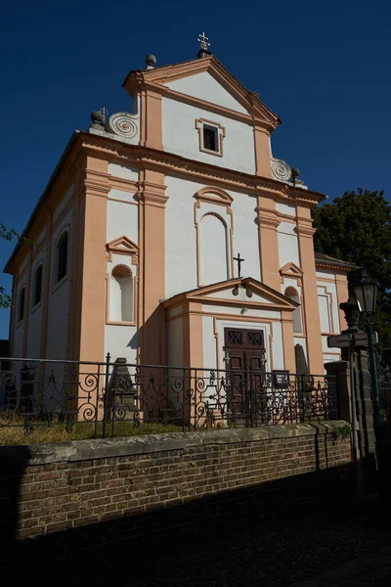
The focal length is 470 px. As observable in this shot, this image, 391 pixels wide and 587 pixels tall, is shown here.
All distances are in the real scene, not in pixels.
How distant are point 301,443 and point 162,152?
10.2 meters

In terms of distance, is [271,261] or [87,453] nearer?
[87,453]

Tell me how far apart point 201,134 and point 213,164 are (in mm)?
1249

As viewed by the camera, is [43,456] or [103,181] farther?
[103,181]

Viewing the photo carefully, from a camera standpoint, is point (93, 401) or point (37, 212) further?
point (37, 212)

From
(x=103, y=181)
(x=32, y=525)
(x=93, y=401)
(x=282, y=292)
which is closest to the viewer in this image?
(x=32, y=525)

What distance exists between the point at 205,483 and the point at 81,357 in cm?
652

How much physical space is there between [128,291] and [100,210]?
2.53m

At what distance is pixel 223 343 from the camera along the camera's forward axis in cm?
1364

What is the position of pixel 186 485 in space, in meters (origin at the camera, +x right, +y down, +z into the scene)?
(-0.13, 2.76, 6.72)

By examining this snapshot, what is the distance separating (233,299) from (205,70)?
9.32m

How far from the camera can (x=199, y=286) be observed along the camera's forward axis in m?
14.9

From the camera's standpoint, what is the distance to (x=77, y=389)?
11281 millimetres

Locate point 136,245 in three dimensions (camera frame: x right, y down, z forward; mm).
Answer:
(-1811, -1482, 14312)

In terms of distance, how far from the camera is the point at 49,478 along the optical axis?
17.5 feet

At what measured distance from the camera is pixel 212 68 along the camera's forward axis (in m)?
17.7

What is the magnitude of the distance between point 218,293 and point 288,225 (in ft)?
18.4

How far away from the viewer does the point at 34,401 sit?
631cm

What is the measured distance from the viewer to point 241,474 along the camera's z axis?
756cm

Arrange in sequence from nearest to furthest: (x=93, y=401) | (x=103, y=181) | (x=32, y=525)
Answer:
1. (x=32, y=525)
2. (x=93, y=401)
3. (x=103, y=181)

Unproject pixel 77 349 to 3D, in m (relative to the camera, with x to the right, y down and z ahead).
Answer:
(-3.22, 1.54, 12.79)

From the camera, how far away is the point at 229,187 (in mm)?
16656

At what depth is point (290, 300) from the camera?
15.0m
